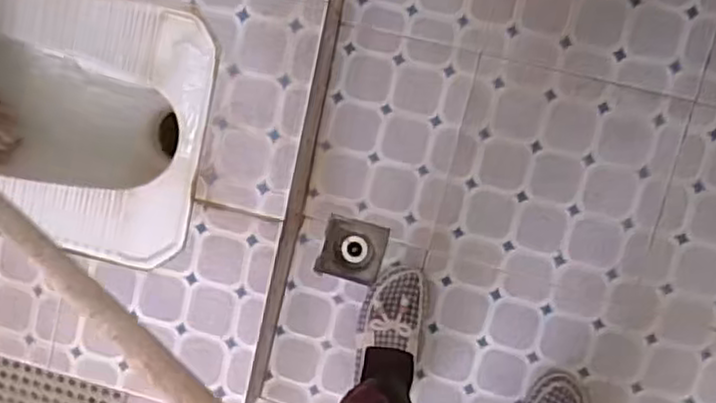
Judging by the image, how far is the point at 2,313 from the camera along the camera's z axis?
1056mm

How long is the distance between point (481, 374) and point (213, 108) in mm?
561

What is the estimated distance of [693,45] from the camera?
1.033m

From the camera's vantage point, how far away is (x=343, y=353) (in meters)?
1.106

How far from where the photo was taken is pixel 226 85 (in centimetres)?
98.9

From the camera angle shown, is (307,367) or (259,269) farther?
(307,367)

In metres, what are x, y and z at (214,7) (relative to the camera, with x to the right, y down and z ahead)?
(-0.199, -0.268, 0.979)

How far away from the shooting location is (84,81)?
3.658ft

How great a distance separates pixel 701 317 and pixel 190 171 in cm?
76.1

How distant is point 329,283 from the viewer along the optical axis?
110.5cm

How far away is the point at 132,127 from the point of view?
1.139m

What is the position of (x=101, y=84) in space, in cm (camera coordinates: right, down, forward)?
(-40.7, -18.6, 111.7)

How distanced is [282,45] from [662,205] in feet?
1.937

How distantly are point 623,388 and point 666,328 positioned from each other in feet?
0.353

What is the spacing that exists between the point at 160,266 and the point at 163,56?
0.987 feet

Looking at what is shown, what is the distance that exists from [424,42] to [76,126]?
0.571 meters

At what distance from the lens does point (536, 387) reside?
1070mm

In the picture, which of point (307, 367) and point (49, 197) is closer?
point (49, 197)

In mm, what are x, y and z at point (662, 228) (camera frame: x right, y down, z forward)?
(438, 39, 1055)

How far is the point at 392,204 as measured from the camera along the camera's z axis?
1.093 metres
